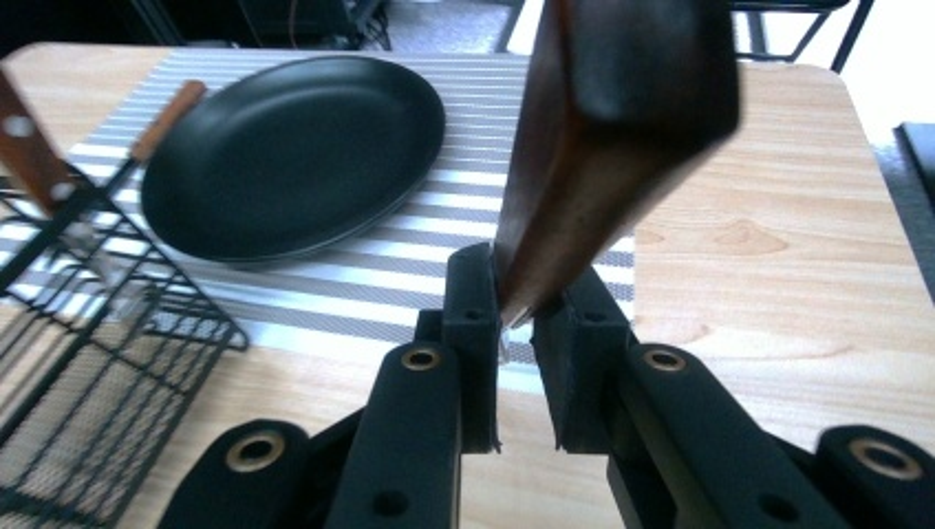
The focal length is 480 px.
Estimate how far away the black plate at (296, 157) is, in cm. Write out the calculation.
True span ≈ 20.7 cm
Edge pixels: (146, 215), (439, 102)
Span in the image = √((439 - 146)² + (215 - 102)²) = 314 px
Distance from the camera = focal length × true span / span in the image = 480 × 20.7 / 314 = 31.6 cm
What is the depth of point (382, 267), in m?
0.291
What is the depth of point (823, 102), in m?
0.337
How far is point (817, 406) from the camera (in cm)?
21.7
